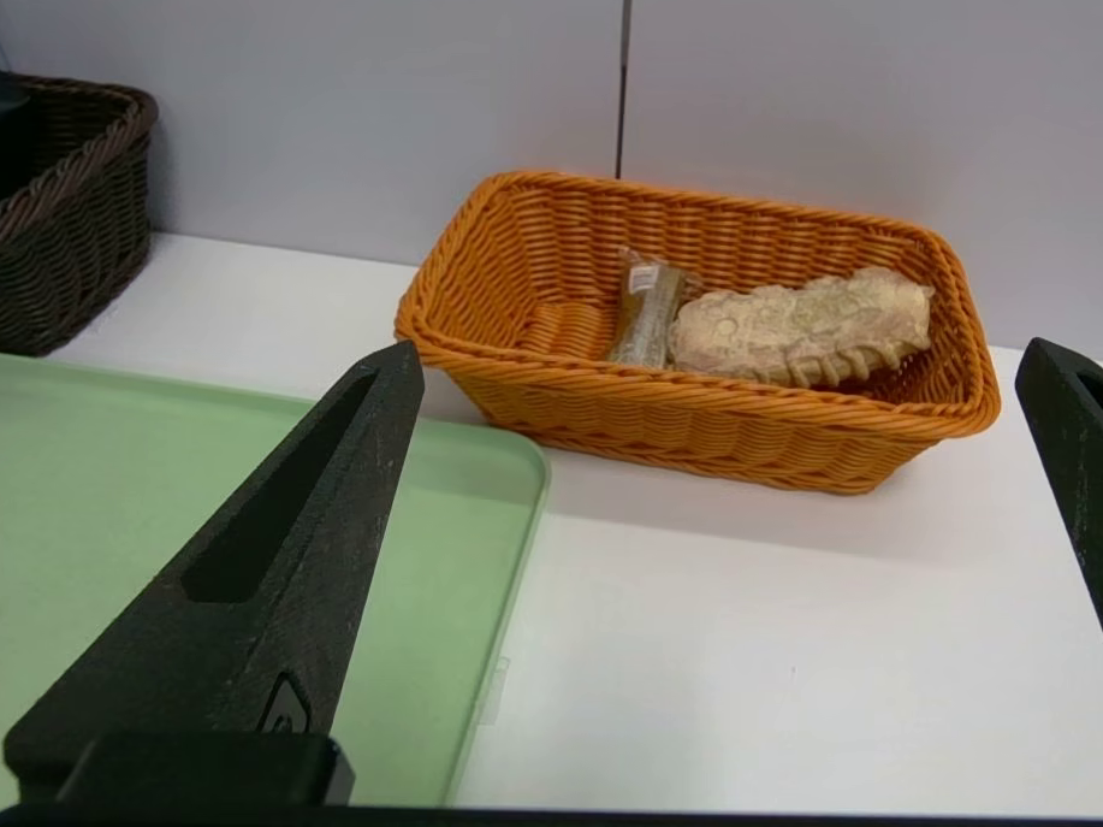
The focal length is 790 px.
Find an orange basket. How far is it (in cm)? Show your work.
Position in the image: (703, 429)
Edges: (404, 294), (994, 374)
Apparent span = sqrt((994 - 404)**2 + (374 - 294)**2) = 595 px
True span ~ 29.3 cm
Distance = focal length * true span / apparent span = 790 * 29.3 / 595 = 38.9 cm
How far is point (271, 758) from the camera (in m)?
0.063
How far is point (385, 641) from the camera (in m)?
0.347
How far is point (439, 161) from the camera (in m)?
0.515
